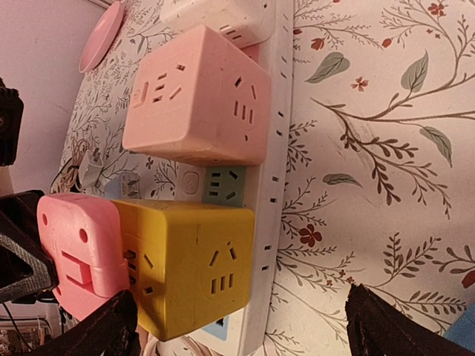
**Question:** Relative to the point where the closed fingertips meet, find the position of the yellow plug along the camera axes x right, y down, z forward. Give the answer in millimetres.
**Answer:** -22, -22, 5

